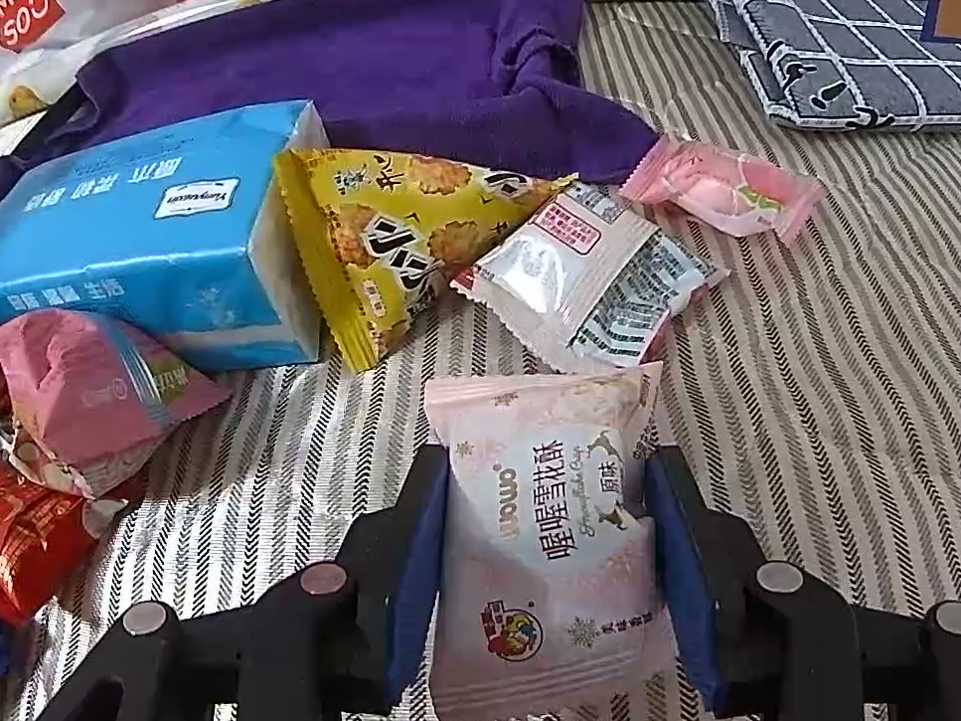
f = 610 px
Prompt: Suppose the white packet seen at [587, 283] is rotated so it points at the blue tissue pack. Does it then point left or right in the camera's view?
Response: Left.

Prompt: Which direction should the blue tissue pack be nudged, right or left, to bring it sideways toward the white packet seen at [587, 283] in the picture?
Response: Right.

Prompt: Which side of the pale pink snack packet seen at [555, 542], left or right, should a spoon go if it must sit between the pale pink snack packet seen at [555, 542] and the pink candy packet seen at [717, 189] in the picture?
Response: Right.

Prompt: Cropping away the half of the image without the pink candy packet seen at [717, 189], which half would be kept, left or right?
Response: Right.

Prompt: Which of the blue tissue pack or the pale pink snack packet seen at [555, 542] would a ball rolled straight from the camera at constant speed take longer to hit, if aimed at each in turn?
Response: The blue tissue pack.

Prompt: Which way, right or left, should you tell someone standing in front of the camera and facing it to turn so the pink bag seen at [82, 393] is straight ahead?
Response: Right.

